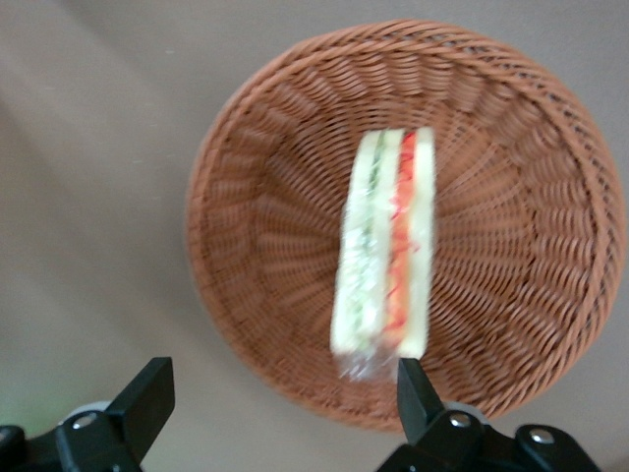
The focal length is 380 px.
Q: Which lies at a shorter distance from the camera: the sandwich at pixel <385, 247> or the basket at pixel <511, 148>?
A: sandwich
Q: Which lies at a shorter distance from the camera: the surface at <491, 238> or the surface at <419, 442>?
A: surface at <419, 442>
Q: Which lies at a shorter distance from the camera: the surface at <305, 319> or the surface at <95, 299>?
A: surface at <305, 319>
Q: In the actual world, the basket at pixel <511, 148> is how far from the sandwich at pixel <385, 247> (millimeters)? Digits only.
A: 124
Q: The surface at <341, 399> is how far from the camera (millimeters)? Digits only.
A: 317
